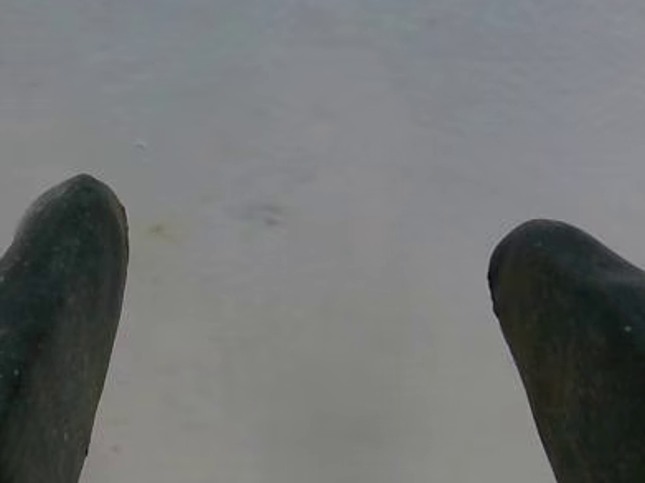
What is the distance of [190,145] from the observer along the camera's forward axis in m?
0.368

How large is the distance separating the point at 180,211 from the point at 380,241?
0.121 meters

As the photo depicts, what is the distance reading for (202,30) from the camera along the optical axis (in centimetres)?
33.0

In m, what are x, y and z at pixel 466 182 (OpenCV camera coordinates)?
(0.072, -0.031, 0.344)

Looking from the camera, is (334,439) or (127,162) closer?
(127,162)

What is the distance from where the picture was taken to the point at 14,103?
379 mm

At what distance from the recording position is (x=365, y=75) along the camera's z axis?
0.325 metres

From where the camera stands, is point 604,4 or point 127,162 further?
point 127,162

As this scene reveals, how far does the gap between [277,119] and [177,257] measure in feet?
0.399

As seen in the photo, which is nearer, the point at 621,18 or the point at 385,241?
the point at 621,18

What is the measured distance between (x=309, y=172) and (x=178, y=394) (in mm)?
217

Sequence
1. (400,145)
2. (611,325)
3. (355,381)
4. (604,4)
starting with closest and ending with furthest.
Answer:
(611,325) → (604,4) → (400,145) → (355,381)

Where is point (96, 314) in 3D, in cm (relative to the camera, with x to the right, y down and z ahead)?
(-2.8, 0.9, 8.1)

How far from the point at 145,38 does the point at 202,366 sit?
0.230 m

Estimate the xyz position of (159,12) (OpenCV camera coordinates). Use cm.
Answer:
(-8.4, -11.8, 33.0)

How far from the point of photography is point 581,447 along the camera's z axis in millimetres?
81

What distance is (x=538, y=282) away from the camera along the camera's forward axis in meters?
0.091

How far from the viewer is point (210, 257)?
40.8cm

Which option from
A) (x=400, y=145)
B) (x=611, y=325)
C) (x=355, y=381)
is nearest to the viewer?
(x=611, y=325)

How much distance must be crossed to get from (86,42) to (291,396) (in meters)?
0.263

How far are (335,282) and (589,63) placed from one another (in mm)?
179

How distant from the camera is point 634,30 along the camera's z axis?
11.45 inches

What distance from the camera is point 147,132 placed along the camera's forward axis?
1.214 feet
